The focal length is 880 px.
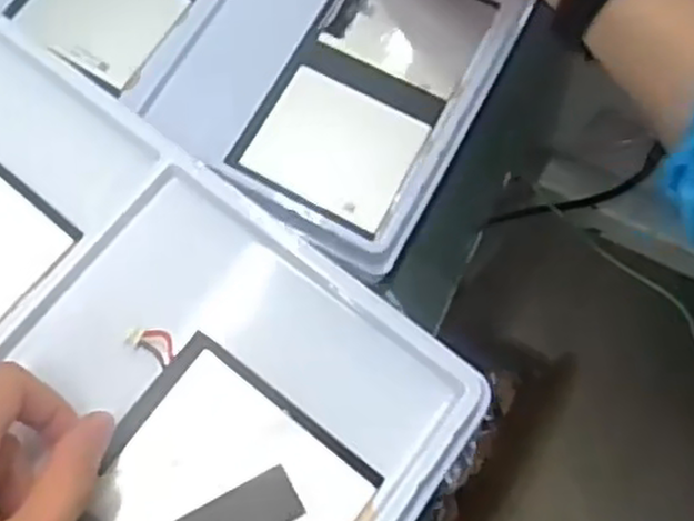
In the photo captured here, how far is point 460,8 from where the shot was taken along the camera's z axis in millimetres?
542

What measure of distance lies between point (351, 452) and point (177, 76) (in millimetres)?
250

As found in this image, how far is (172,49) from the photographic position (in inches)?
19.68

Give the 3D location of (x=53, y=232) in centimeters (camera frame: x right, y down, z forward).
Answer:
(-12.4, -1.2, 35.7)

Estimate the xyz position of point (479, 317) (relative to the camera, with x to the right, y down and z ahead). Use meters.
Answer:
(0.140, 0.060, 1.006)

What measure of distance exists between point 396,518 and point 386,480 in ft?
0.046

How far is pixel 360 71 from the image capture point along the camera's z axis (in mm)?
516

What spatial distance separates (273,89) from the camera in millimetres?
499

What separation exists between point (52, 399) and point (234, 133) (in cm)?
21.0

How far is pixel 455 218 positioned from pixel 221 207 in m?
0.180

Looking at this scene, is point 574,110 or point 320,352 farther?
point 574,110

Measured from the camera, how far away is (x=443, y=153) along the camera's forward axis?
503 millimetres

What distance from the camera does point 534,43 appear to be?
57.2cm

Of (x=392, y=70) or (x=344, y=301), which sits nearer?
(x=344, y=301)

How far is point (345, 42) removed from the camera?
0.520 metres

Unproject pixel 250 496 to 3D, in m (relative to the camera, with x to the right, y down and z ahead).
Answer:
(-0.037, 0.088, 0.336)

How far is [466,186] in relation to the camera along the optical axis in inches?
20.58

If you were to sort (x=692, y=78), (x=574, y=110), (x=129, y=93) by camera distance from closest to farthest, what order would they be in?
(x=692, y=78)
(x=129, y=93)
(x=574, y=110)

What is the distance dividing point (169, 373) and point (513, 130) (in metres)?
0.320

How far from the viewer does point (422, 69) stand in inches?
20.42

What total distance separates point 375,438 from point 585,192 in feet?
1.428

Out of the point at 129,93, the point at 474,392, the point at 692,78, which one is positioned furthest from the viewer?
the point at 129,93
